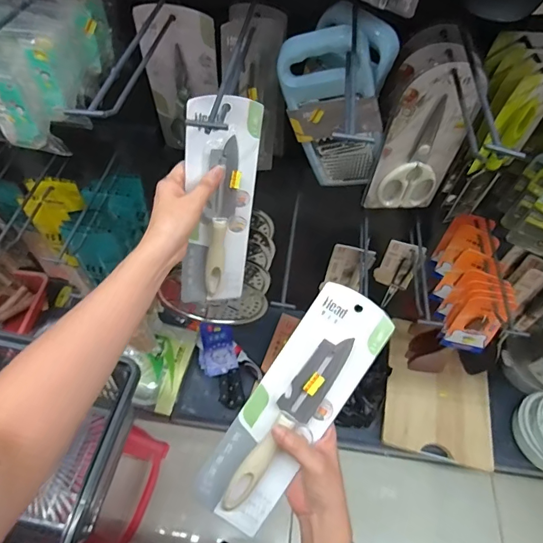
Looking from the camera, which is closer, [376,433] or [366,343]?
[366,343]

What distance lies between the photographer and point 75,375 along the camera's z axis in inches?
15.50

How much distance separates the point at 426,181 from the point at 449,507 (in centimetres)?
142.2

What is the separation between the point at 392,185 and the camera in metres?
0.679

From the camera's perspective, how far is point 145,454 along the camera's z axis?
4.590 ft

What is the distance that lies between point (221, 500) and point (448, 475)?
143.7 cm

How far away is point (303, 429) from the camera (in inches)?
18.24

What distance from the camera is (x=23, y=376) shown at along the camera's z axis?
369 mm

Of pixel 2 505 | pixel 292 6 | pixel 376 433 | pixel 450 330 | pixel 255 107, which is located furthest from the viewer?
pixel 376 433

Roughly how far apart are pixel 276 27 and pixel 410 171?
29.9 centimetres

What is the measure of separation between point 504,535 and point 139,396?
1305 millimetres

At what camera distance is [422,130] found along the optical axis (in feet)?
1.933

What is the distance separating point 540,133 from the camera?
626 millimetres

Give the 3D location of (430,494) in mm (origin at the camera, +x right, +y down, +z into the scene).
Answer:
(606, 845, 1652)

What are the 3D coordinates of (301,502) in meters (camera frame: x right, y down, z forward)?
(0.032, 0.240, 0.451)

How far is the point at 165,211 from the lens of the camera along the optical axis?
45.4 cm

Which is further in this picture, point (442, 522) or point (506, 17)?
point (442, 522)

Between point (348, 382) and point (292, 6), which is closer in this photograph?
point (348, 382)

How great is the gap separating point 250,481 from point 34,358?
0.251m

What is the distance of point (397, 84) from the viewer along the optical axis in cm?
58.5

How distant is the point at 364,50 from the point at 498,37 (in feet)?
0.708

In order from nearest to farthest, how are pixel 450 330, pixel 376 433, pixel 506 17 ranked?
pixel 506 17 → pixel 450 330 → pixel 376 433

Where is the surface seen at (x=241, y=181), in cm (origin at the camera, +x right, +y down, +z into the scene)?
(-3.7, -11.3, 50.3)
